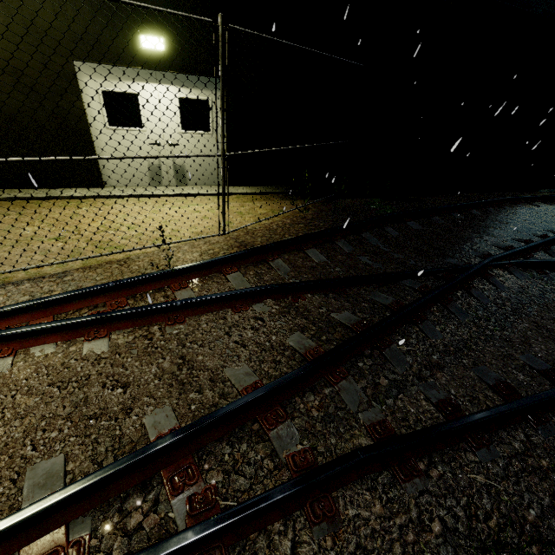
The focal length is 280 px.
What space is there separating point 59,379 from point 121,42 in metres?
6.48

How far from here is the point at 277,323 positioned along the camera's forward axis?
3.25 m

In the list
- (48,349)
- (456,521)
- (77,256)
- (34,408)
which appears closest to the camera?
(456,521)

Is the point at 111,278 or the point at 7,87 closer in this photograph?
the point at 111,278

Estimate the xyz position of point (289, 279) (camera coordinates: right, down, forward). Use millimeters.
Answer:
(170, 31, 4031)

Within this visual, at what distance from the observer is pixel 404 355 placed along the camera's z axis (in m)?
3.03

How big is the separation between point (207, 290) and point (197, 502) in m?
2.28

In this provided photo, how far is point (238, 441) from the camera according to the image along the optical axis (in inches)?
84.6

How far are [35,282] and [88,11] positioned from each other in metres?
5.22

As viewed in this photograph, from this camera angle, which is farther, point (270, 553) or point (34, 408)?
point (34, 408)

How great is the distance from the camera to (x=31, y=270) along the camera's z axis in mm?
3990

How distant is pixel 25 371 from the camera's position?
8.19 feet

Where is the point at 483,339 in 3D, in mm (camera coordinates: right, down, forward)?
(2545, 766, 3430)

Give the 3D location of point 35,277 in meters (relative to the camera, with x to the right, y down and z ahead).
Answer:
(-3.31, 0.01, 3.79)

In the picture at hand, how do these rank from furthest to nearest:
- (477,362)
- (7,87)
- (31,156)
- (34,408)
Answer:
1. (31,156)
2. (7,87)
3. (477,362)
4. (34,408)

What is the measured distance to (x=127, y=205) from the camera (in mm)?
6262

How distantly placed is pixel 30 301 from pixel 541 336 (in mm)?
6088

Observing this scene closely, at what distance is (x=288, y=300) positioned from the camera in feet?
11.9

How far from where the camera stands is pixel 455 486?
206cm

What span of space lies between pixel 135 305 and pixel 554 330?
546cm

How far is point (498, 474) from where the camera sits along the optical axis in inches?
85.2

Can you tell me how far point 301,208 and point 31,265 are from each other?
548cm

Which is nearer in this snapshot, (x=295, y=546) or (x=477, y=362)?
(x=295, y=546)
